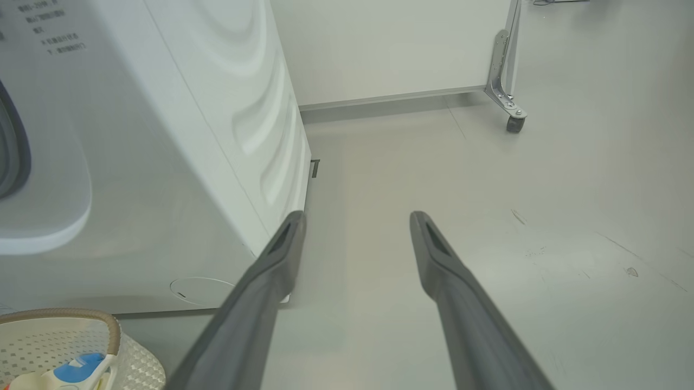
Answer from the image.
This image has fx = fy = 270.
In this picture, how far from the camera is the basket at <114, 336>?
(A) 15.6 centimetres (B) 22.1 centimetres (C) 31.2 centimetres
C
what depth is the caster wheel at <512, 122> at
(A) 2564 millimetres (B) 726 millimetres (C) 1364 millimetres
B
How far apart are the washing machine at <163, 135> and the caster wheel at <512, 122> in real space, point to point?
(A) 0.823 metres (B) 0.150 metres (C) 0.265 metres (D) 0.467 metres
A
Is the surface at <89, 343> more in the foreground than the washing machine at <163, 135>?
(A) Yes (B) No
B
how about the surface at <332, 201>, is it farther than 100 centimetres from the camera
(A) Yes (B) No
B
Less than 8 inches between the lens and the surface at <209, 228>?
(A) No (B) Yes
A
